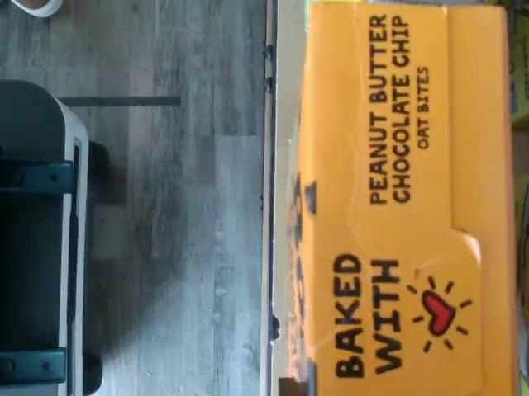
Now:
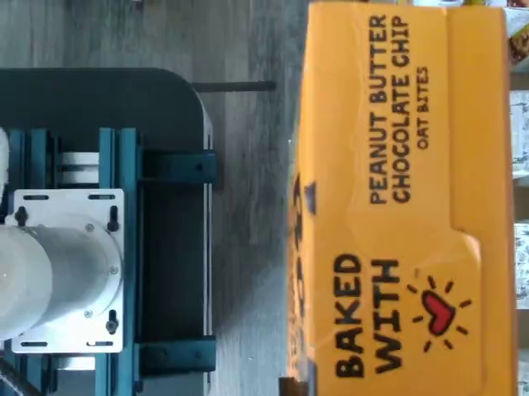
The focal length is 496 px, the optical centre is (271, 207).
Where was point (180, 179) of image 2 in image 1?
[33, 189]
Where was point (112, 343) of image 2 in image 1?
out of view
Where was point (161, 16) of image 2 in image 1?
[67, 32]
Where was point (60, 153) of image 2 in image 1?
out of view
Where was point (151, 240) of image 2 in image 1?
[7, 250]
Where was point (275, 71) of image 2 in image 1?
[180, 86]
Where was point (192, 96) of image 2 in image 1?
[53, 106]
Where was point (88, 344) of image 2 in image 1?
out of view
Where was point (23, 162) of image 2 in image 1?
out of view
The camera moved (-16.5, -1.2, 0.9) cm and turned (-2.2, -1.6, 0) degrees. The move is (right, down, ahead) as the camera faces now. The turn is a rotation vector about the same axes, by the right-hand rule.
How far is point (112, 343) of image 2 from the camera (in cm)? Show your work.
Same point in image 1: out of view, so can't triangulate
Depth ≈ 57.2 cm
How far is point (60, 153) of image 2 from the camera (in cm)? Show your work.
Same point in image 1: out of view, so can't triangulate
Depth ≈ 64.6 cm
